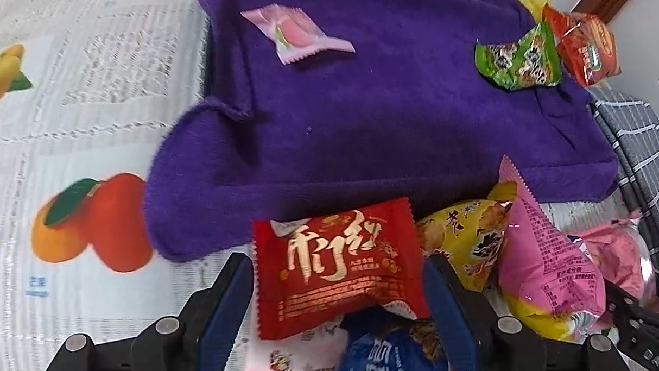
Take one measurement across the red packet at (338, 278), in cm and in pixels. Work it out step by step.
Actual size ~ 4.0 cm
Edge pixels: (329, 215), (343, 313)
Size in pixels = sqrt((343 - 329)**2 + (313 - 215)**2) = 99 px
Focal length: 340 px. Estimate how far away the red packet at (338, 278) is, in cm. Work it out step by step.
Depth = focal length * actual size / size in pixels = 340 * 4.0 / 99 = 13.7 cm
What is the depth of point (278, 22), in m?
0.200
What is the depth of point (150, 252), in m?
0.140
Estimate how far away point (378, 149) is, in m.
0.202
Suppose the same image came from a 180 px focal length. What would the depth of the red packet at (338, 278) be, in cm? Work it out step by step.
Depth = focal length * actual size / size in pixels = 180 * 4.0 / 99 = 7.3 cm
